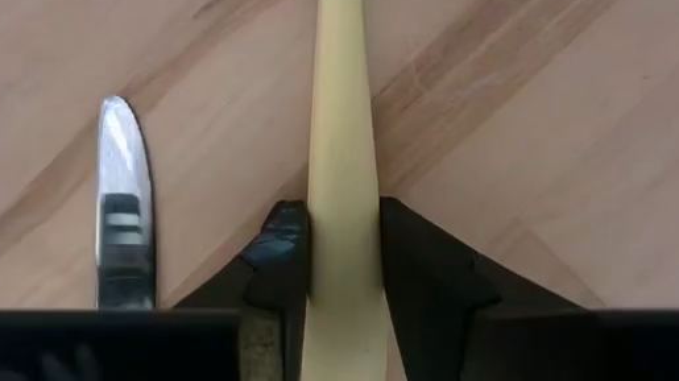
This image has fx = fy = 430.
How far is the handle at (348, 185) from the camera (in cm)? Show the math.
Physical span ~ 1.5 cm
Edge pixels: (309, 184), (378, 186)
Apparent span = sqrt((378 - 309)**2 + (186 - 184)**2) = 69 px
Depth = focal length * physical span / apparent span = 430 * 1.5 / 69 = 9.3 cm
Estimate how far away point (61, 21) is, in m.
0.103
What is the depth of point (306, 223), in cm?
8.9
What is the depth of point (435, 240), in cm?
7.9
